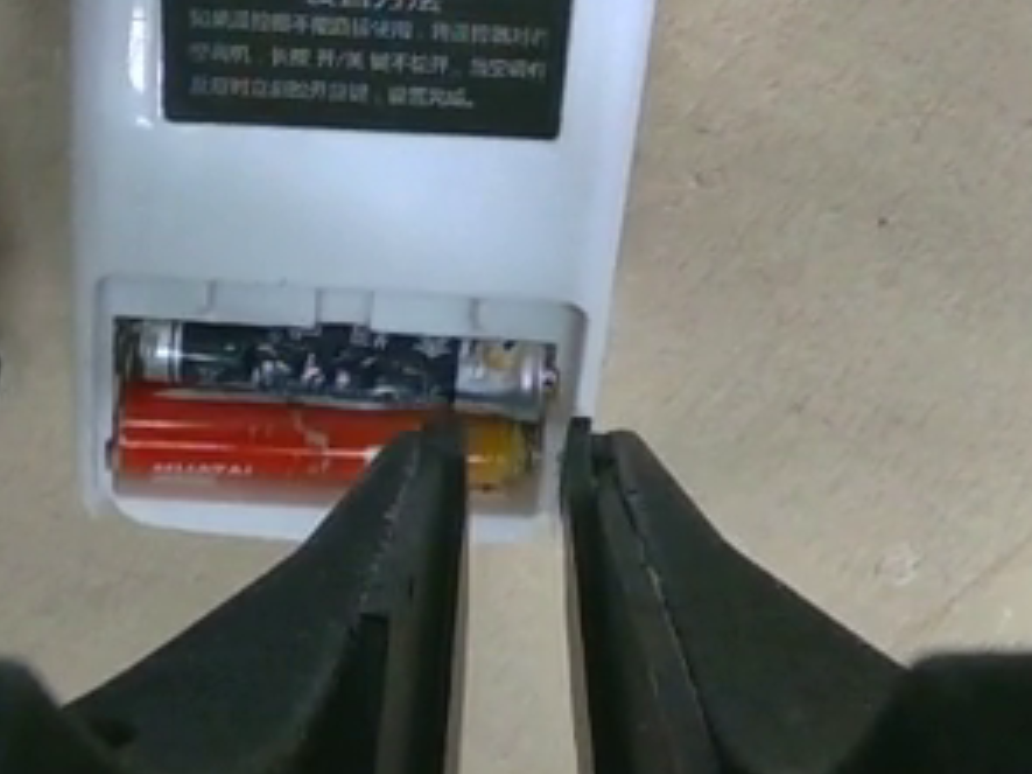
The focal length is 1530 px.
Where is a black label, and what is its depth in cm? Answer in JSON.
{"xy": [309, 36], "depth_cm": 13.9}
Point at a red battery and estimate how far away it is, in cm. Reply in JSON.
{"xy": [197, 432], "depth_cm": 16.0}
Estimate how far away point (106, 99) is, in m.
0.140
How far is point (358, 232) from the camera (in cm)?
14.7
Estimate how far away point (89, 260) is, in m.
0.147
